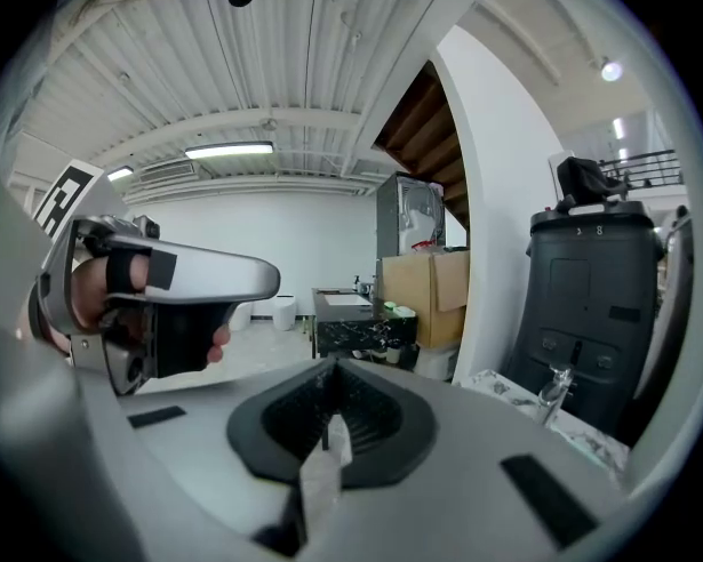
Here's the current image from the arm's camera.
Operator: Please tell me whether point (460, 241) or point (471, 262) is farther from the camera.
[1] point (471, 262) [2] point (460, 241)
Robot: [2] point (460, 241)
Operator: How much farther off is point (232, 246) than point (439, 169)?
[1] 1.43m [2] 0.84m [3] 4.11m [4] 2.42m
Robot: [2] 0.84m
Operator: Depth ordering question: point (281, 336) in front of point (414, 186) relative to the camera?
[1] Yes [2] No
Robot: [2] No
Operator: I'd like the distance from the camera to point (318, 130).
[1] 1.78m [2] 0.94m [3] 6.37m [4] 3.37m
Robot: [1] 1.78m
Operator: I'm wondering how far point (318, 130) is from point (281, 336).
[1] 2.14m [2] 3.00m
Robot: [2] 3.00m
